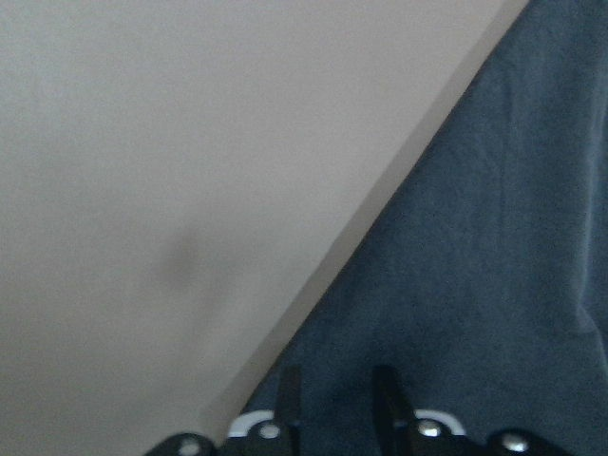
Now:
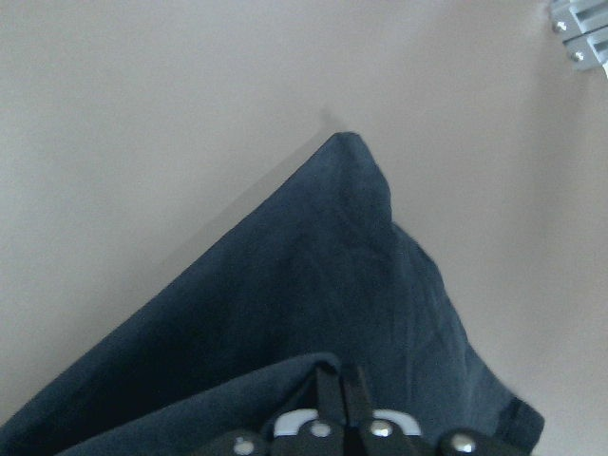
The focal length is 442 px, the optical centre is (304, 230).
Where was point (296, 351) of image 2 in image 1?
out of view
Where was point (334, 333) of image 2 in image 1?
out of view
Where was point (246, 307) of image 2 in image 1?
out of view
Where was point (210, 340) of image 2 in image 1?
out of view
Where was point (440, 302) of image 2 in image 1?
out of view
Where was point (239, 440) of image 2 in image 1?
on the gripper
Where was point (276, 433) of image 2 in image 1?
on the gripper
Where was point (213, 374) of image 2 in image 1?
out of view
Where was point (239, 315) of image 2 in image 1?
out of view
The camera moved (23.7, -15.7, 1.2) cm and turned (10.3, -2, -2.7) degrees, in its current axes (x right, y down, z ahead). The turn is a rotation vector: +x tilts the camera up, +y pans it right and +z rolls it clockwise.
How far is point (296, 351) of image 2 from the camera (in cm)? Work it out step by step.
Match in image 1: out of view, so can't triangulate
Depth ≈ 23.8 cm
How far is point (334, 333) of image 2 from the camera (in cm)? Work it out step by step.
Match in image 1: out of view, so can't triangulate
Depth ≈ 24.7 cm
